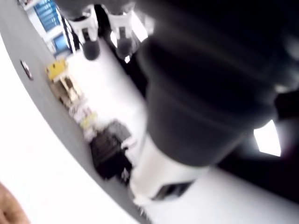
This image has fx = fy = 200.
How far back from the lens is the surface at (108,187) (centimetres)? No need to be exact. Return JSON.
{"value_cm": 351}
